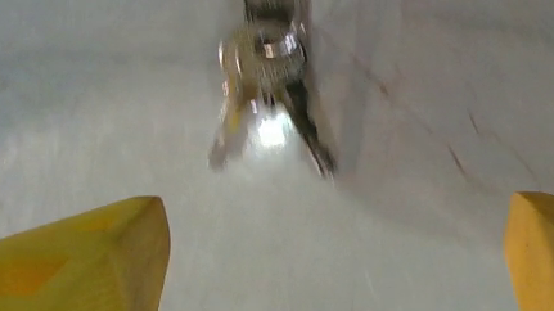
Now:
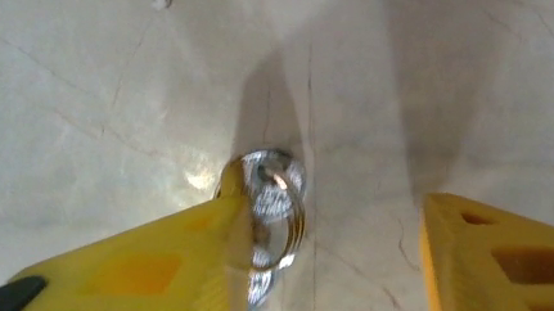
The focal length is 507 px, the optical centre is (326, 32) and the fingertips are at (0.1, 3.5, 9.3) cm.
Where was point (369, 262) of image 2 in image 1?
[441, 125]
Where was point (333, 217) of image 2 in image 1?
[413, 80]
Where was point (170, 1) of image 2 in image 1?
out of view
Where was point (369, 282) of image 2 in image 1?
[438, 140]
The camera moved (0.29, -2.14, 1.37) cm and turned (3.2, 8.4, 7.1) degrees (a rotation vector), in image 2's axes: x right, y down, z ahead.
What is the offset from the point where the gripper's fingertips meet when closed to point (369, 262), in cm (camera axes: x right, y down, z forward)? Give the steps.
Same point in image 1: (441, 125)
Lens distortion: small
Without the rotation = (441, 125) rotated by (-3.2, -8.4, -7.1) degrees = (378, 142)
Parallax in y = 142 - 262 = -120 px
Pixels from centre = 142 - 32 = 110 px
Depth = (focal length × move down - pixels from centre × move ahead) / parallax = (507 × (-2.14) - 110 × 1.37) / (-120) = (-1084.98 - 150.7) / (-120) = -1235.68 / (-120) = 10.3 cm
Right of the camera = (x - centre x) × depth / focal length = (369 - 326) × 10.3 / 507 = 0.9 cm
Down from the camera = (y - centre y) × depth / focal length = (262 - 32) × 10.3 / 507 = 4.7 cm
From the fingertips = (right, down, depth) - fingertips = (0.9, 4.7, 10.3) - (0.1, 3.5, 9.3) = (0.8, 1.2, 1.0) cm
Would closing now pinch that exact spot? maybe
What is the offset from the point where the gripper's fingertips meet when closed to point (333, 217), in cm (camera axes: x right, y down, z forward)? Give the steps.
Same point in image 1: (413, 80)
Lens distortion: small
Without the rotation = (413, 80) rotated by (-3.2, -8.4, -7.1) degrees = (345, 101)
Parallax in y = 101 - 217 = -116 px
Pixels from centre = 101 - 32 = 69 px
Depth = (focal length × move down - pixels from centre × move ahead) / parallax = (507 × (-2.14) - 69 × 1.37) / (-116) = (-1084.98 - 94.53) / (-116) = -1179.51 / (-116) = 10.2 cm
Right of the camera = (x - centre x) × depth / focal length = (333 - 326) × 10.2 / 507 = 0.1 cm
Down from the camera = (y - centre y) × depth / focal length = (217 - 32) × 10.2 / 507 = 3.7 cm
From the fingertips = (right, down, depth) - fingertips = (0.1, 3.7, 10.2) - (0.1, 3.5, 9.3) = (0.0, 0.2, 0.9) cm
Would closing now pinch that exact spot? maybe
